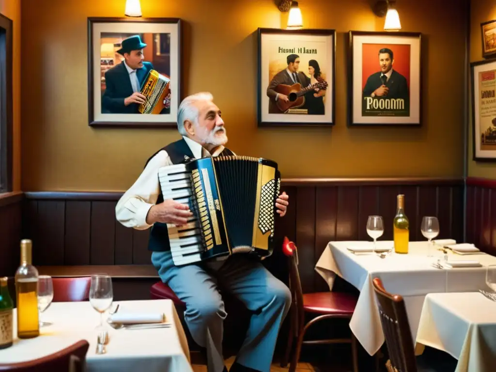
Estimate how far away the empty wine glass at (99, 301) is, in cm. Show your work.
Endpoints: (101, 274), (101, 328)
Actual size ≈ 16.5 cm
Size in pixels = 328 − 274 = 54 px
Focal length ≈ 540 px
Distance = focal length × actual size / size in pixels = 540 × 16.5 / 54 = 165.0 cm
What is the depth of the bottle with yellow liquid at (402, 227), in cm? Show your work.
Endpoints: (399, 194), (402, 253)
Actual size ≈ 33.4 cm
Size in pixels = √((402 − 399)² + (253 − 194)²) = 59 px
Distance = focal length × actual size / size in pixels = 540 × 33.4 / 59 = 305.7 cm
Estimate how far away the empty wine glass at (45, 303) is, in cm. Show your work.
Endpoints: (45, 275), (45, 325)
Actual size ≈ 16.1 cm
Size in pixels = 325 − 275 = 50 px
Distance = focal length × actual size / size in pixels = 540 × 16.1 / 50 = 173.9 cm
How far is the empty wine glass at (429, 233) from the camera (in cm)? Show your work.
Endpoints: (430, 216), (430, 256)
Actual size ≈ 22.4 cm
Size in pixels = 256 − 216 = 40 px
Distance = focal length × actual size / size in pixels = 540 × 22.4 / 40 = 302.4 cm
